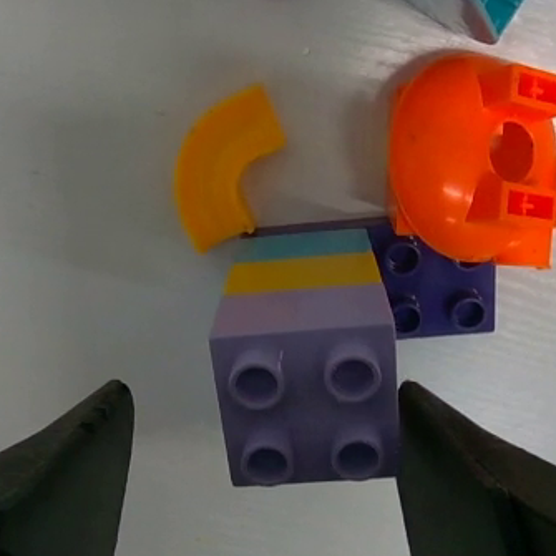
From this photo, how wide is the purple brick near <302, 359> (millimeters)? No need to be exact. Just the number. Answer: 30
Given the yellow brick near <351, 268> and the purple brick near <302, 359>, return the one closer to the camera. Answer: purple brick
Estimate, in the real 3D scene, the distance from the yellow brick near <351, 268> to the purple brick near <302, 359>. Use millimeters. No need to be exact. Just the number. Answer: 31
